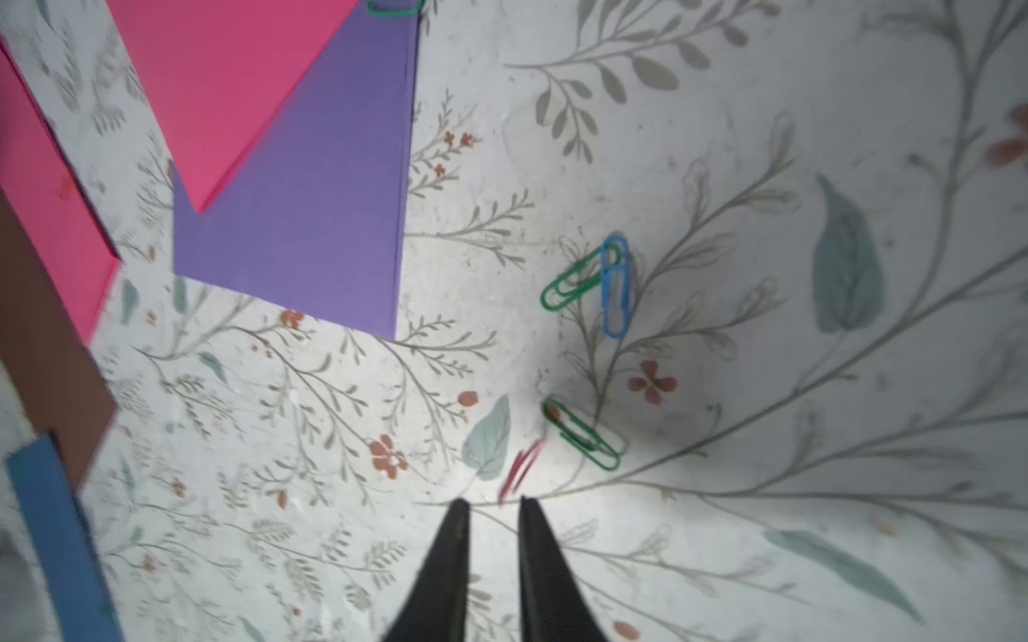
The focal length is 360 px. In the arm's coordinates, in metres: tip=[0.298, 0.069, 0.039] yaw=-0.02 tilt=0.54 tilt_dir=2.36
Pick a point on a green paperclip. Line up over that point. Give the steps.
Green paperclip: at (590, 446)
Spot straight below the gripper: (536, 464)
Gap right in the image ≈ 0.018 m
Gap up in the image ≈ 0.009 m
Image right, in the arm's axes = (cos(yaw), sin(yaw)) = (cos(-0.02), sin(-0.02)) = (1.000, -0.020)
Image up, in the arm's axes = (-sin(yaw), cos(yaw)) = (0.020, 1.000)
Move = gap right × image right + gap up × image up = 0.018 × (1.000, -0.020) + 0.009 × (0.020, 1.000) = (0.018, 0.009) m
Target = tip + move = (0.298, 0.069) + (0.018, 0.009) = (0.316, 0.078) m
Length of the move = √(0.018² + 0.009²) = 0.02012 m
Lined up before the move (within 0.02 m)? 0.02012 ≥ 0.02, so no
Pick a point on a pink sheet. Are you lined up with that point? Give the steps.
Pink sheet: at (223, 56)
Spot straight below the gripper: (536, 464)
Gap right in the image ≈ -0.147 m
Gap up in the image ≈ 0.150 m
Image right, in the arm's axes = (cos(yaw), sin(yaw)) = (cos(-0.02), sin(-0.02)) = (1.000, -0.020)
Image up, in the arm's axes = (-sin(yaw), cos(yaw)) = (0.020, 1.000)
Move = gap right × image right + gap up × image up = -0.147 × (1.000, -0.020) + 0.150 × (0.020, 1.000) = (-0.144, 0.153) m
Target = tip + move = (0.298, 0.069) + (-0.144, 0.153) = (0.154, 0.222) m
Length of the move = √((-0.144)² + 0.153²) = 0.210 m
Lined up (within 0.02 m)? 0.210 ≥ 0.02, so no
